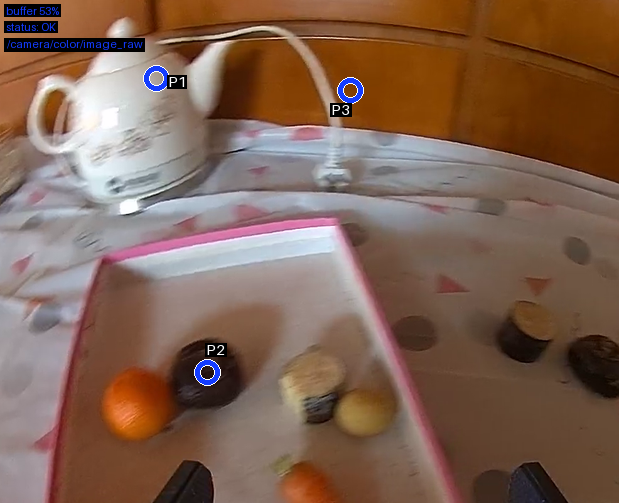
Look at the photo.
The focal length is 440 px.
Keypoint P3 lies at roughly 49.4 cm from the camera.
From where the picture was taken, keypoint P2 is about 22.3 cm away.
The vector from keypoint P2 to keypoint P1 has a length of 30.5 cm.
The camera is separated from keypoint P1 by 38.9 cm.
